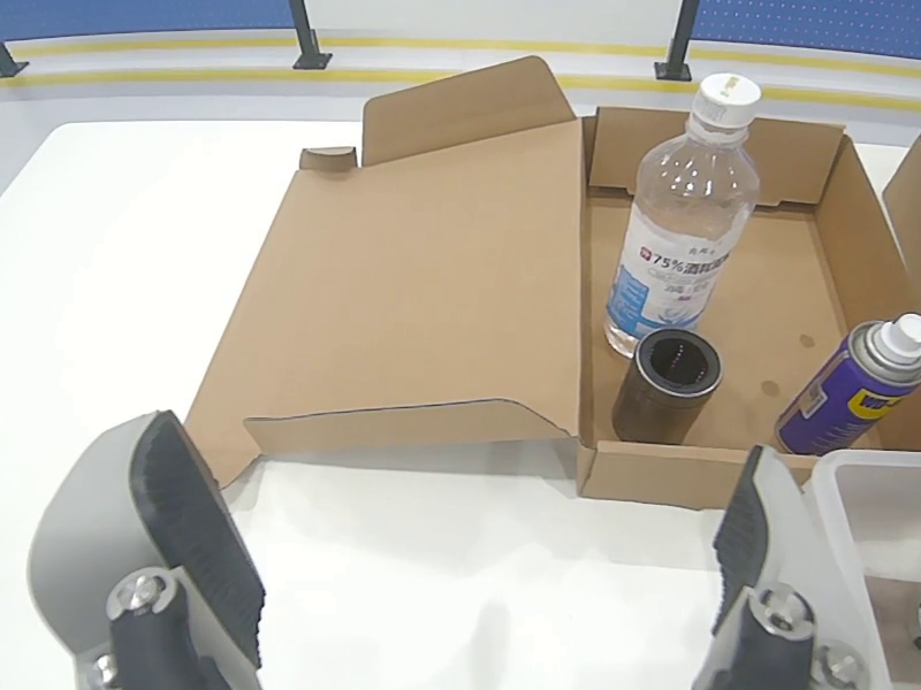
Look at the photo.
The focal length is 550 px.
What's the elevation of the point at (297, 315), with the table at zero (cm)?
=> Its height is 1.5 centimeters.
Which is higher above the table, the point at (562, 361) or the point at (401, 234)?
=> The point at (562, 361) is higher.
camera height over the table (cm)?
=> It's 32.9 centimeters up.
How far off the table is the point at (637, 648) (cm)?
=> Its height is 0.0 centimeters.
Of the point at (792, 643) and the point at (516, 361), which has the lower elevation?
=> It's the point at (516, 361).
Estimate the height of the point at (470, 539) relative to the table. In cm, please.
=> It's 0.0 centimeters up.
